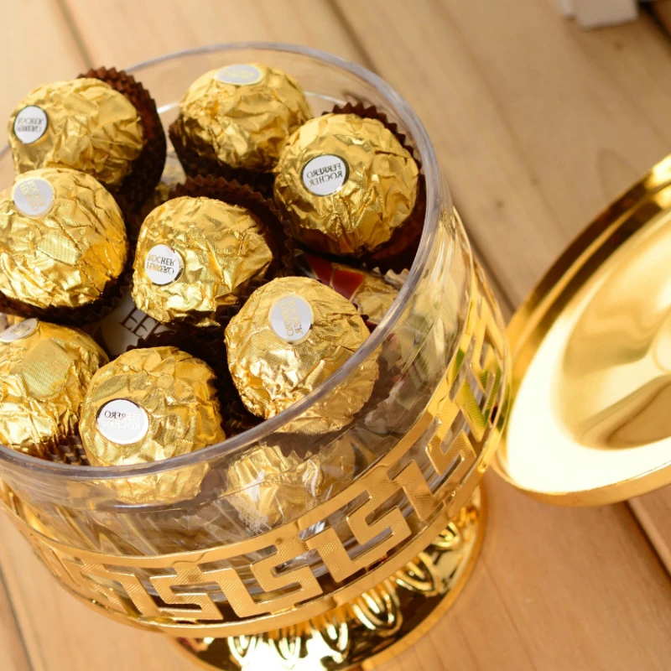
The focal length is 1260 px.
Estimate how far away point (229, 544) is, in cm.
24.3
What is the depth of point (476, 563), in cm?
30.6
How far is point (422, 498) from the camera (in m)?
0.255
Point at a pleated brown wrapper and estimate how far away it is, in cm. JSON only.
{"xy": [414, 221], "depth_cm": 27.8}
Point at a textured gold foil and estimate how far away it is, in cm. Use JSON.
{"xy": [167, 418], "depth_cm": 25.1}
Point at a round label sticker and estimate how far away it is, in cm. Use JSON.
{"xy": [122, 422], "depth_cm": 25.0}
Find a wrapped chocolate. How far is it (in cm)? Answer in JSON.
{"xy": [92, 132], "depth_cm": 28.5}
